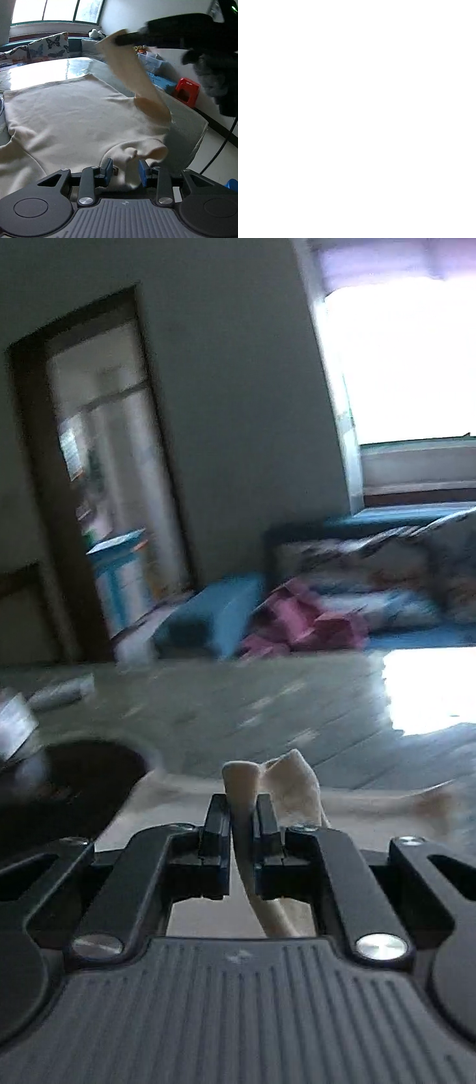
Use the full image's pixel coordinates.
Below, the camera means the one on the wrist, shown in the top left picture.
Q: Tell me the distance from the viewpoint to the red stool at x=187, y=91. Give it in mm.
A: That's 1591 millimetres.
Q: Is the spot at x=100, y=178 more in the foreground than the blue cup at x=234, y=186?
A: yes
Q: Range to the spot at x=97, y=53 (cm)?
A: Approximately 204 centimetres.
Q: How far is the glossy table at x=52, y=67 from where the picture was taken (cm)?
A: I'd say 48 centimetres.
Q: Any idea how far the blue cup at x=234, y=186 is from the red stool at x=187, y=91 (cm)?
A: Around 128 centimetres, point to point.
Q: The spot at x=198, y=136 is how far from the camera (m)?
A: Depth: 0.29 metres.
